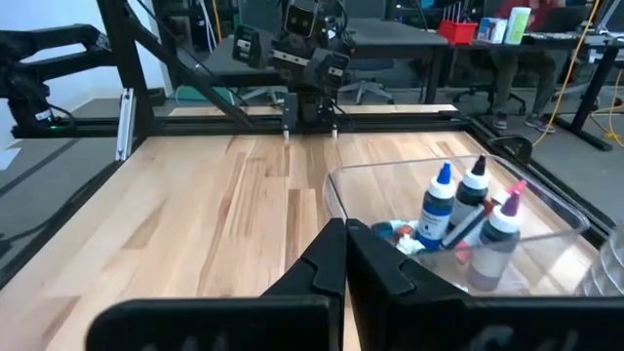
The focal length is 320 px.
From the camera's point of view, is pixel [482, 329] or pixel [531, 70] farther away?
pixel [531, 70]

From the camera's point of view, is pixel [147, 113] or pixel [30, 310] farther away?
pixel [147, 113]

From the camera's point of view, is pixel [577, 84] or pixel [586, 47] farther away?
pixel [577, 84]

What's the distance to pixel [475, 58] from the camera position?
approx. 10.5 ft

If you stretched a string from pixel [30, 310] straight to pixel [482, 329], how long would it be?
approx. 1.5 ft

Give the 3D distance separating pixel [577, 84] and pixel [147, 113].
approx. 13.0 ft

